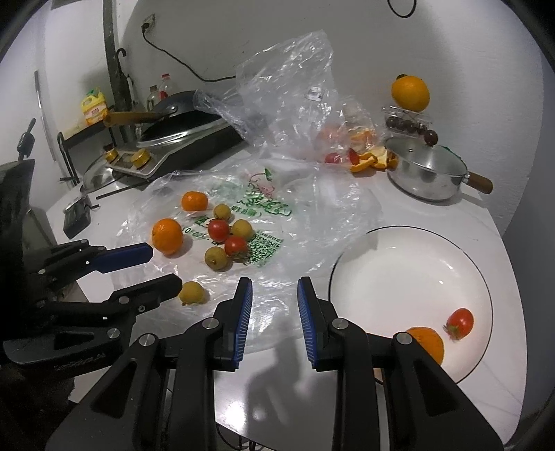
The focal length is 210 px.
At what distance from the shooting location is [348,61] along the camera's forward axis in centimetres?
44.1

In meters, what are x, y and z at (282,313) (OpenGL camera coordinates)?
(0.007, -0.077, -0.180)

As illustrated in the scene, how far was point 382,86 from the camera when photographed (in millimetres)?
445

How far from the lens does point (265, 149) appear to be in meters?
0.32

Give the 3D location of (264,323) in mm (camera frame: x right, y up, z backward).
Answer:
(-8, -85, -175)

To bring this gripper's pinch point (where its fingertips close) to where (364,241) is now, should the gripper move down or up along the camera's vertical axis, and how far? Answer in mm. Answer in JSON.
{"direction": "up", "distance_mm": 21}

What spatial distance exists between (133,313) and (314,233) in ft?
0.63

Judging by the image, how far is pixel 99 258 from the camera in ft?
0.43

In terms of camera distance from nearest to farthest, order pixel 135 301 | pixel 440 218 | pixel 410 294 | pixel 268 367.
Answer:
pixel 135 301
pixel 268 367
pixel 410 294
pixel 440 218

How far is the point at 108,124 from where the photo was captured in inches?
11.21

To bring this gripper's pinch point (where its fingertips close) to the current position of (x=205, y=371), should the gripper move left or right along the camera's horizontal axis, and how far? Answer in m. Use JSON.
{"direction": "left", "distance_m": 0.023}

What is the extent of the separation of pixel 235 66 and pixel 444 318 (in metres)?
0.84

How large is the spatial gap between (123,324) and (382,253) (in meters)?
0.24

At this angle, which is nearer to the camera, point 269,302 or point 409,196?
point 269,302

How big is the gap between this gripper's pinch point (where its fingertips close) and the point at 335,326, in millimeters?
58

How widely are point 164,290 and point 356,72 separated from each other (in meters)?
0.65

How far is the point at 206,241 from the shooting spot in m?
0.27

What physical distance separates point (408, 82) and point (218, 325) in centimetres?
55.0

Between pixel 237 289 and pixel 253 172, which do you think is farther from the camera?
pixel 253 172

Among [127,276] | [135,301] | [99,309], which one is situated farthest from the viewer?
[127,276]

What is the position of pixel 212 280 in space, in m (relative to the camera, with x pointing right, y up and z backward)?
(-0.067, -0.058, -0.222)

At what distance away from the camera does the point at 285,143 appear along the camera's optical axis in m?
0.36

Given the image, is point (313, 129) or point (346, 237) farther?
point (313, 129)

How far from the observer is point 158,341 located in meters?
0.06

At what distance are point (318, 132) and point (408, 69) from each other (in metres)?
0.39

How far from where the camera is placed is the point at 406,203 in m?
0.30

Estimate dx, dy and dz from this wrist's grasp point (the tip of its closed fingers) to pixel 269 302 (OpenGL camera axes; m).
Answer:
(-0.005, -0.033, -0.060)
